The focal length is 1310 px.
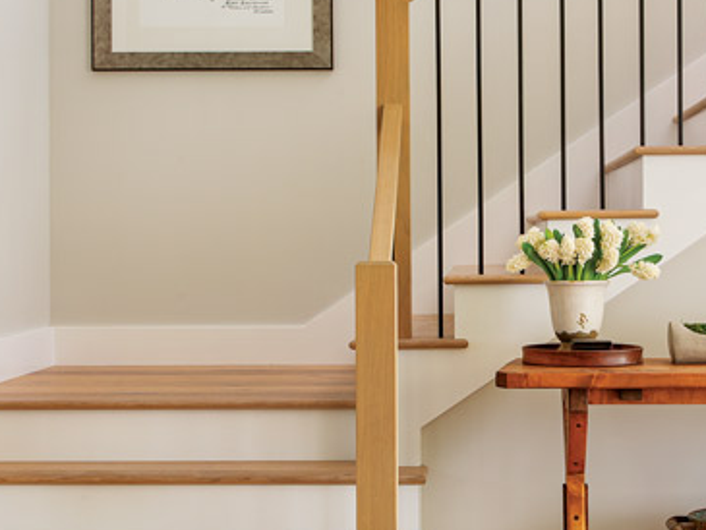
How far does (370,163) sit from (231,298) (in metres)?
0.67

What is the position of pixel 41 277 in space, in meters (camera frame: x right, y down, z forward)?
(-1.05, 0.04, 4.55)

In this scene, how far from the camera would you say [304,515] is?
3285 millimetres

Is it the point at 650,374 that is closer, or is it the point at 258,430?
the point at 650,374

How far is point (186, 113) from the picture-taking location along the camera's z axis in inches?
181

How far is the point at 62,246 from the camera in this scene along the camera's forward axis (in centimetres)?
465

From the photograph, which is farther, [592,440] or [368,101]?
[368,101]

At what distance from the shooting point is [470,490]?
3644 mm

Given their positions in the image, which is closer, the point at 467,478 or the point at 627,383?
the point at 627,383

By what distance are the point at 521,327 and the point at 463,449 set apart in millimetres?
448

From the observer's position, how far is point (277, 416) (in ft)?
11.4

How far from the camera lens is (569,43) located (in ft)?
14.6

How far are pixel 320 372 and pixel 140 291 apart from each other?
2.67 ft

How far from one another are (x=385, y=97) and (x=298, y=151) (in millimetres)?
1184

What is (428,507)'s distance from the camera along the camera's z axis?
3.67m

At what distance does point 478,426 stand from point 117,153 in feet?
5.71

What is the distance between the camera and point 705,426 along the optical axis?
3593 millimetres

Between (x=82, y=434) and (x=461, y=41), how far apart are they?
189 centimetres

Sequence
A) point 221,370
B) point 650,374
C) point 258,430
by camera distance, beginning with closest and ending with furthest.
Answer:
1. point 650,374
2. point 258,430
3. point 221,370

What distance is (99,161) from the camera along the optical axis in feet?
15.2

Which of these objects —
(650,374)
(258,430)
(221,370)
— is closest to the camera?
(650,374)

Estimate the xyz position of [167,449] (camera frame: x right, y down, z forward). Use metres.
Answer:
(-0.48, 0.48, 3.51)

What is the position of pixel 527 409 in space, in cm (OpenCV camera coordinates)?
(49, 40, 363)
